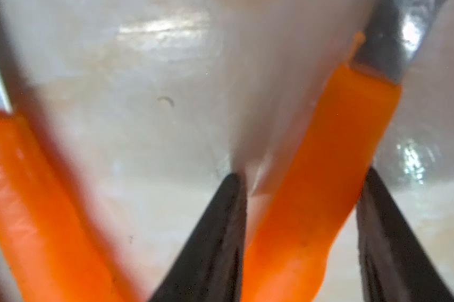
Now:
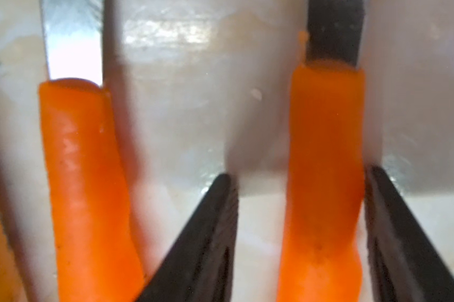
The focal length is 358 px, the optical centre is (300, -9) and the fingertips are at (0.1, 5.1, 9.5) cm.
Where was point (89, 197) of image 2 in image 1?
[29, 218]
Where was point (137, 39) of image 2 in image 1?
[39, 60]
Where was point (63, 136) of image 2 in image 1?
out of view
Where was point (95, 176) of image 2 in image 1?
[28, 198]
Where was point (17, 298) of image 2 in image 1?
out of view
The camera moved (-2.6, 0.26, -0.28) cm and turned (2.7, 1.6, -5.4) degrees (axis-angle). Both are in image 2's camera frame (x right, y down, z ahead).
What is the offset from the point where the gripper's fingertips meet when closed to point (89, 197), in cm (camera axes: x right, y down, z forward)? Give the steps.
In image 1: (29, 218)
Lens distortion: small
With the camera's turn undone = (29, 218) rotated by (-2.7, -1.6, 5.4) degrees = (-18, 219)
Disparity in x = -18 − 89 = -107 px
Pixels from centre = -18 − 300 = -318 px
Depth = (focal length × move right − pixels from centre × move ahead) / disparity = (358 × (-2.6) − (-318) × (-0.28)) / (-107) = (-930.8 − 89.04) / (-107) = -1019.84 / (-107) = 9.5 cm
Right of the camera ≈ -5.6 cm
Down from the camera ≈ 5.1 cm
From the fingertips = (right, down, depth) − fingertips = (-5.6, 5.1, 9.5) − (0.1, 5.1, 9.5) = (-5.7, 0.0, 0.0) cm
Would closing now pinch that exact spot? no
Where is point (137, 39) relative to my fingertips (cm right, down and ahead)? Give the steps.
In image 1: (39, 60)
Lens distortion: small
With the camera's turn undone = (39, 60) rotated by (-2.7, -1.6, 5.4) degrees = (15, 53)
Disparity in x = 15 − 137 = -122 px
Pixels from centre = 15 − 300 = -285 px
Depth = (focal length × move right − pixels from centre × move ahead) / disparity = (358 × (-2.6) − (-285) × (-0.28)) / (-122) = (-930.8 − 79.8) / (-122) = -1010.6 / (-122) = 8.3 cm
Right of the camera = (x − centre x) × depth / focal length = (137 − 300) × 8.3 / 358 = -3.8 cm
Down from the camera = (y − centre y) × depth / focal length = (39 − (-9)) × 8.3 / 358 = 1.1 cm
From the fingertips = (right, down, depth) − fingertips = (-3.8, 1.1, 8.3) − (0.1, 5.1, 9.5) = (-3.9, -4.0, -1.2) cm
Would closing now pinch that exact spot? no
